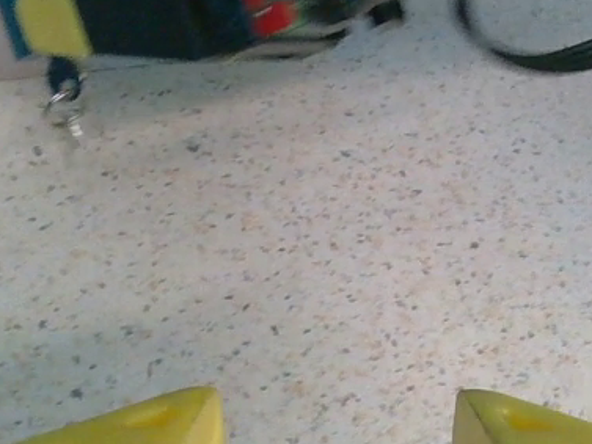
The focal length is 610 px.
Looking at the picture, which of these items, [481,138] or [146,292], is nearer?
[146,292]

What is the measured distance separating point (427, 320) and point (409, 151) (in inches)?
3.56

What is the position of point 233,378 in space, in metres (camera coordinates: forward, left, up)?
(0.227, 0.023, -0.057)

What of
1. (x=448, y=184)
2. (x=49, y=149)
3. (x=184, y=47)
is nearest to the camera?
(x=184, y=47)

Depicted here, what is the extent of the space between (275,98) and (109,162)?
8.7cm

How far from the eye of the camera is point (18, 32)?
0.580ft

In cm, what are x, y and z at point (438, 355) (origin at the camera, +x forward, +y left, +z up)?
(24.8, -5.8, -5.4)

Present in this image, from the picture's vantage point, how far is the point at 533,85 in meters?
0.351

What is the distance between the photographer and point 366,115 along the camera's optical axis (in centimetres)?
31.0

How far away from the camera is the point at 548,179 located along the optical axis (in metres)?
0.313

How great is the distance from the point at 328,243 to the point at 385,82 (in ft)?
0.359

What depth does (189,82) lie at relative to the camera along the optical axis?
0.975 ft

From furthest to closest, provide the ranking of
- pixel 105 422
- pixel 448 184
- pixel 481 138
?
pixel 481 138 > pixel 448 184 > pixel 105 422

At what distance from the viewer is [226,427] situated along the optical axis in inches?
8.59

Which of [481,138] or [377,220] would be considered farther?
[481,138]

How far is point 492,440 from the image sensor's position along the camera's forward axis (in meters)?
0.073

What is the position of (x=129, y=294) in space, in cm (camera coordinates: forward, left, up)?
(23.6, 6.3, -2.7)

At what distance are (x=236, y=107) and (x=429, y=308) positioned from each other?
131mm

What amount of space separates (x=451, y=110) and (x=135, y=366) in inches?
8.15

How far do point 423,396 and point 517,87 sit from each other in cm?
20.0

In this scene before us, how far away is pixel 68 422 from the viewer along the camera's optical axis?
0.686 ft

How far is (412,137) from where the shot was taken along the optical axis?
30.9cm

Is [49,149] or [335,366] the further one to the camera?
[49,149]
